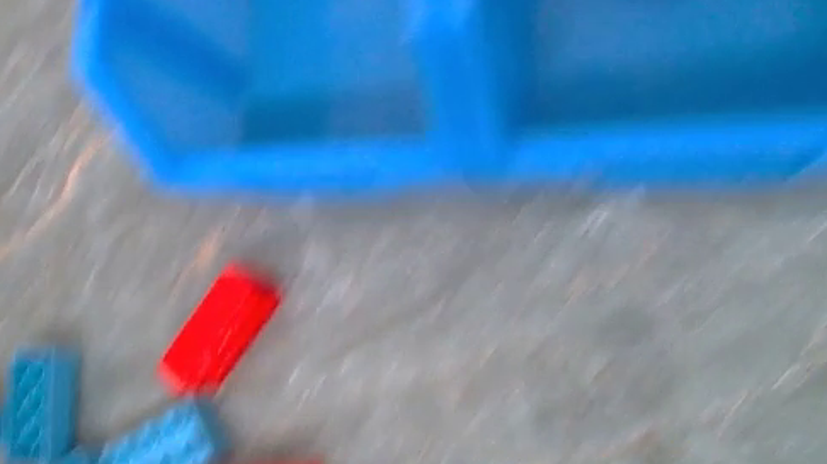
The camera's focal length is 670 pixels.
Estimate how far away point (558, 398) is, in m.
0.285
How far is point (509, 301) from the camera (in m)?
0.299
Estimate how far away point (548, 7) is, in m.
0.302
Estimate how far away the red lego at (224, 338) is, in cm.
34.0
